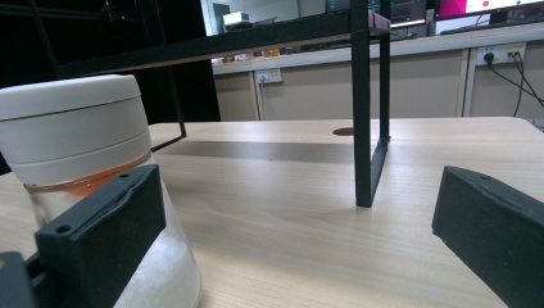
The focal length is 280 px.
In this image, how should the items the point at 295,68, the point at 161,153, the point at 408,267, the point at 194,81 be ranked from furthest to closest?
the point at 295,68 > the point at 194,81 > the point at 161,153 > the point at 408,267

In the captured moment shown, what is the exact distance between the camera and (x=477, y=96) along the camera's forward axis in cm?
145.9

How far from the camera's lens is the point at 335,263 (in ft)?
0.785

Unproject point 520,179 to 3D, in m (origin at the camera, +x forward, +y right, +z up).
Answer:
(0.339, 0.304, -0.030)

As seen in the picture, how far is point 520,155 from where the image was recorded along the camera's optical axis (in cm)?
40.0

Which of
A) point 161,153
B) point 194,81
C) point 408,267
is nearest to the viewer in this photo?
point 408,267

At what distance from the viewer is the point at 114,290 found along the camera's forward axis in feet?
0.219

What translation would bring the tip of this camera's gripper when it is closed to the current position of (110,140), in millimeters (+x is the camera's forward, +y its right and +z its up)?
(27, -89, 13)

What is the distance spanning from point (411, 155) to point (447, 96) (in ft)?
4.321

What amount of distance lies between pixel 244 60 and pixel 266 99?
0.295 m

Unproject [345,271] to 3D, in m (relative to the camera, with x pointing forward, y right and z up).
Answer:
(0.229, 0.061, -0.097)

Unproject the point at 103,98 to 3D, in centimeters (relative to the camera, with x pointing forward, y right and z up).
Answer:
(13.5, -8.2, 2.7)

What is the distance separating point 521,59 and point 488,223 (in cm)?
177.9

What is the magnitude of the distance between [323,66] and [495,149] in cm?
139.0

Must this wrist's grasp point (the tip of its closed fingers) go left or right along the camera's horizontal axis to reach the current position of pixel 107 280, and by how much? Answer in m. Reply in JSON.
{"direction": "left", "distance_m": 0.047}

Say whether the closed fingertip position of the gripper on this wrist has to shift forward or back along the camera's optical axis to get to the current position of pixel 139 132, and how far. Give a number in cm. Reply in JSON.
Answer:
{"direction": "forward", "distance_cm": 4.1}

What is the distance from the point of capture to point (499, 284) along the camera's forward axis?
2.75 inches

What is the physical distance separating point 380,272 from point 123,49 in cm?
174.5

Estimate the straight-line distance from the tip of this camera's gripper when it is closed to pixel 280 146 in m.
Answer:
0.457

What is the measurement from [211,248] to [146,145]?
0.156 m

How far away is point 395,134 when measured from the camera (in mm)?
566

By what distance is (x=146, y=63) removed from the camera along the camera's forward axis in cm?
33.1

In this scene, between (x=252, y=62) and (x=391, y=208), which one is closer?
(x=391, y=208)

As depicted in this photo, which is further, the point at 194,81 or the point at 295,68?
the point at 295,68

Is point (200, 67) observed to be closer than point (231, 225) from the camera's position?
No

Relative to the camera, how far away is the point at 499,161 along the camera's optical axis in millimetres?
389

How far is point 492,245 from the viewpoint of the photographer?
7.1cm
